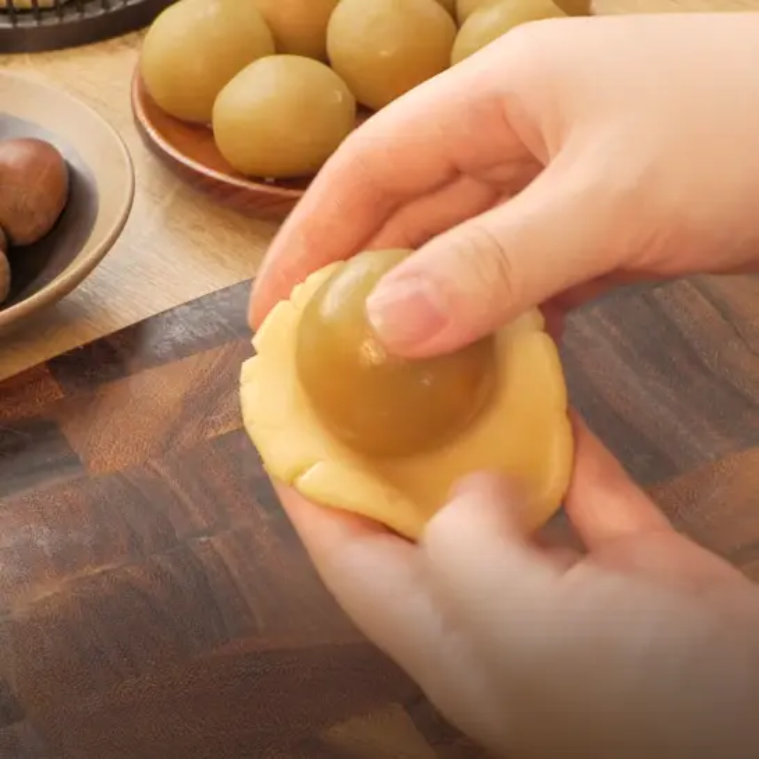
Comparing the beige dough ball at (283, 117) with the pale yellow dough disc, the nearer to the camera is the pale yellow dough disc.
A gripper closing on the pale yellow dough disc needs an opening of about 81 millimetres.
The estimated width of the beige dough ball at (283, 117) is 44 millimetres.
